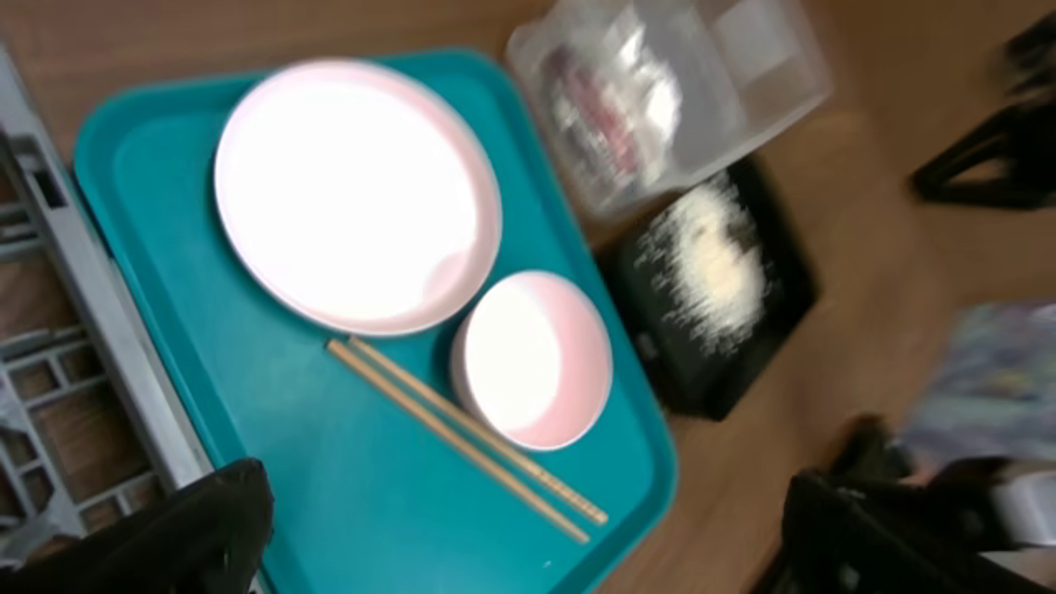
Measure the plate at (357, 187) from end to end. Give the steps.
True size: about 18.4 cm
Endpoints: (225, 131), (492, 265)
Size in pixels = sqrt((492 - 225)^2 + (265 - 131)^2) = 299 px
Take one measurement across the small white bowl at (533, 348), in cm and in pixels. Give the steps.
True size: about 11.6 cm
Endpoints: (474, 310), (601, 411)
Size in pixels = sqrt((601 - 474)^2 + (411 - 310)^2) = 162 px
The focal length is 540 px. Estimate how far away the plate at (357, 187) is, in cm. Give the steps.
Distance from the camera = focal length * true size / size in pixels = 540 * 18.4 / 299 = 33.2 cm
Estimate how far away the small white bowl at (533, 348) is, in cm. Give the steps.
Distance from the camera = focal length * true size / size in pixels = 540 * 11.6 / 162 = 38.7 cm
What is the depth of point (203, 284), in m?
0.303
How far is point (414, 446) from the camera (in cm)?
35.1
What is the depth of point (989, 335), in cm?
90.2
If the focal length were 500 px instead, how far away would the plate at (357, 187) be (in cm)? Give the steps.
Distance from the camera = focal length * true size / size in pixels = 500 * 18.4 / 299 = 30.8 cm
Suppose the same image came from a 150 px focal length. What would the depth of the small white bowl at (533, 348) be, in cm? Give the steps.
Distance from the camera = focal length * true size / size in pixels = 150 * 11.6 / 162 = 10.7 cm
